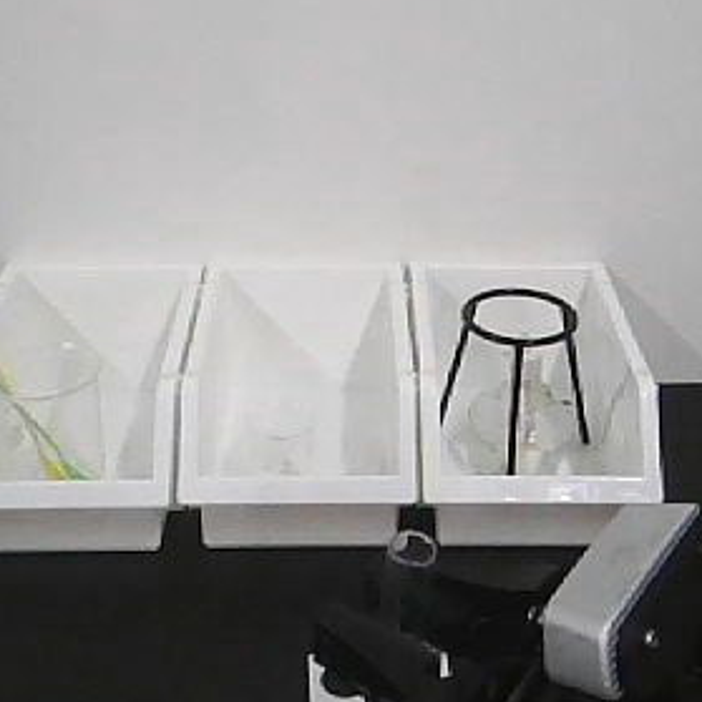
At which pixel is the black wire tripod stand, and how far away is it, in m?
(471, 328), 0.981 m
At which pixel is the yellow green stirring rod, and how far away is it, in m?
(54, 456), 0.901 m
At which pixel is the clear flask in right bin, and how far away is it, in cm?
(479, 434), 94.1 cm
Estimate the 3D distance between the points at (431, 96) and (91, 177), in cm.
26.4
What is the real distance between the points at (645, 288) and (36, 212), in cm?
48.1
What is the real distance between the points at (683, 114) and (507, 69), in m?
0.138
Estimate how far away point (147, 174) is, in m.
0.946
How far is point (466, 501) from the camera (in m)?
0.801
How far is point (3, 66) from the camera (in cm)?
90.8
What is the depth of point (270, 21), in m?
0.899
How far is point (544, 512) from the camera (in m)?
0.808
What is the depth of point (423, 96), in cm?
92.4
